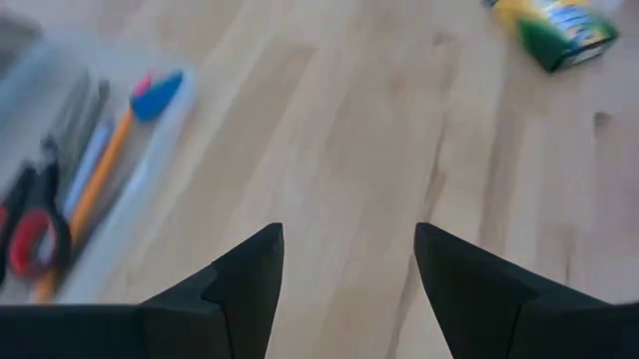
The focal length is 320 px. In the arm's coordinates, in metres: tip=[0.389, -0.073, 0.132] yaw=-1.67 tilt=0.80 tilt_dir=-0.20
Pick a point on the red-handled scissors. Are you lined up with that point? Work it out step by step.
Red-handled scissors: at (32, 219)
Going straight down, the gripper lands at: (318, 290)
Error right in the image ≈ -0.194 m
Error up in the image ≈ 0.041 m
Image right, in the arm's axes = (cos(yaw), sin(yaw)) = (cos(-1.67), sin(-1.67)) = (-0.099, -0.995)
Image up, in the arm's axes = (-sin(yaw), cos(yaw)) = (0.995, -0.099)
Move = error right × image right + error up × image up = -0.194 × (-0.099, -0.995) + 0.041 × (0.995, -0.099) = (0.060, 0.189) m
New position = tip + move = (0.389, -0.073) + (0.060, 0.189) = (0.449, 0.116) m
Length of the move = √(0.060² + 0.189²) = 0.198 m
Lined up (within 0.02 m)? 0.198 ≥ 0.02, so no
